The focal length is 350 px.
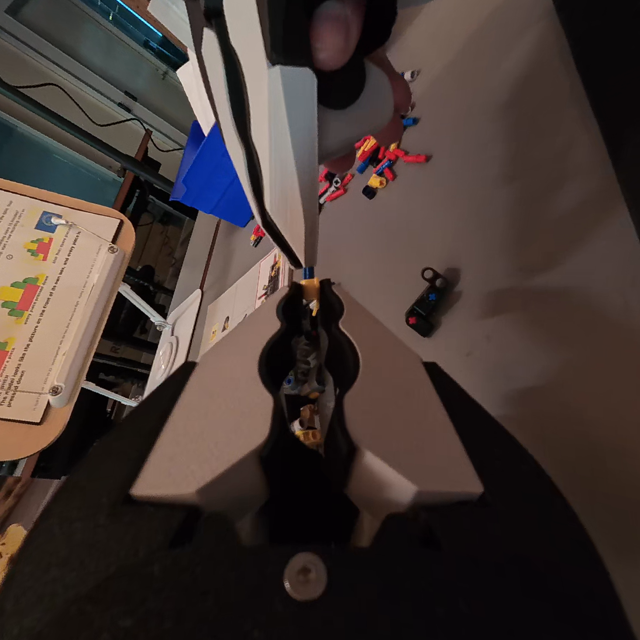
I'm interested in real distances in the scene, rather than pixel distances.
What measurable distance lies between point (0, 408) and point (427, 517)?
481mm

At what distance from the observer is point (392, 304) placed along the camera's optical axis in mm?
225

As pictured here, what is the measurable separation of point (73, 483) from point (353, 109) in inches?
5.55

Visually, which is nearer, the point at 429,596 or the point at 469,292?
the point at 429,596

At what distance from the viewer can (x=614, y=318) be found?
13.3 centimetres

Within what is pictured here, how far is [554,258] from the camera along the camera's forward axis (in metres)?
0.158

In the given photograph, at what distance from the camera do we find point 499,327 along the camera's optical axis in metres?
0.166

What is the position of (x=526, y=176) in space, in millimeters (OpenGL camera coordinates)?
(105, 73, -185)

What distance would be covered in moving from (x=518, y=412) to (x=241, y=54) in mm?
169

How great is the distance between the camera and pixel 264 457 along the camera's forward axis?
70 mm

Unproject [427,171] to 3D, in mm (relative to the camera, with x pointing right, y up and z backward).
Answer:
(73, 101, -247)

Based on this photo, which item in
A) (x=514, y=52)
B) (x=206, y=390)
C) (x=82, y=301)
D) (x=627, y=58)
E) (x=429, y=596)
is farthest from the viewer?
(x=82, y=301)

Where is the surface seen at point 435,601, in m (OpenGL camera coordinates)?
(0.015, -0.038, -0.046)

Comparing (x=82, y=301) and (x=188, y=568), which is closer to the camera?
(x=188, y=568)

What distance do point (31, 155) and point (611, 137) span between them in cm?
520.0

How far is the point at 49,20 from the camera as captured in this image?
4.141 m

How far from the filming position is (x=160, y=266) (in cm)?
388.5

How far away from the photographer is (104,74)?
440.5 centimetres

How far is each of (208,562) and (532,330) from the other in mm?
153

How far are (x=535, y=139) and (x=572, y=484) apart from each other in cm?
16.7

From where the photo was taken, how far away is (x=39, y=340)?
40.4cm

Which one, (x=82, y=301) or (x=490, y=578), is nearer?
(x=490, y=578)

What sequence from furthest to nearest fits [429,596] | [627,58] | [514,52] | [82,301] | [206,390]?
[82,301], [514,52], [627,58], [206,390], [429,596]
